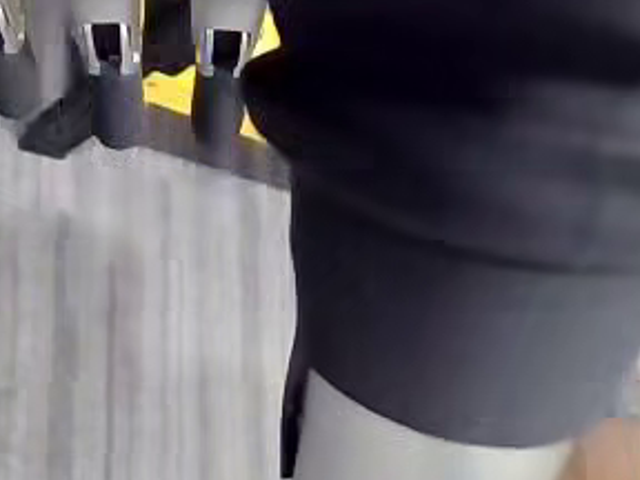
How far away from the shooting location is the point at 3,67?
0.489 feet

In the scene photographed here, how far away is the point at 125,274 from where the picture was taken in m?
0.70

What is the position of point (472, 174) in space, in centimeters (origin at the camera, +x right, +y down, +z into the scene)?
(1.2, -0.5, 5.5)

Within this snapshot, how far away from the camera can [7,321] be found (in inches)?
23.73

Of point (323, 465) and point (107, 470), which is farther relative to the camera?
point (107, 470)

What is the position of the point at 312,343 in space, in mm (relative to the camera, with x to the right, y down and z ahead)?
(-1, 12, 77)

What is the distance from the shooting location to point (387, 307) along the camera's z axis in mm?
67

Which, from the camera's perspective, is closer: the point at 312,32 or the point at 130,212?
the point at 312,32

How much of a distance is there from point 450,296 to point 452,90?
0.02m

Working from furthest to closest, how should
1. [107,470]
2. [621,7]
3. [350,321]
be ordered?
1. [107,470]
2. [350,321]
3. [621,7]

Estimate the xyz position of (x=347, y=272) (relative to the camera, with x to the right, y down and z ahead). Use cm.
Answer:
(0.3, 0.3, 6.7)

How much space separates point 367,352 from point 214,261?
0.73 metres

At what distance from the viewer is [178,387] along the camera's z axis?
0.72 metres

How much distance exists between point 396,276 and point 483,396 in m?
0.01

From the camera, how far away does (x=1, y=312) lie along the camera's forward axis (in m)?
0.60

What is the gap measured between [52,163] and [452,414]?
2.185 ft

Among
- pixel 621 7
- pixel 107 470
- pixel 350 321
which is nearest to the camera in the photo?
pixel 621 7

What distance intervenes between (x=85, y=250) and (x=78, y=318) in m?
0.07

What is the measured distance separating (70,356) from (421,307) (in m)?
0.64

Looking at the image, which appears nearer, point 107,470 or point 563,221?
point 563,221

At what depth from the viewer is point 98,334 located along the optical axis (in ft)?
2.18

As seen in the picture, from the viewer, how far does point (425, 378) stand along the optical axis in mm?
70

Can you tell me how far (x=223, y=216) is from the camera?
81.4 cm
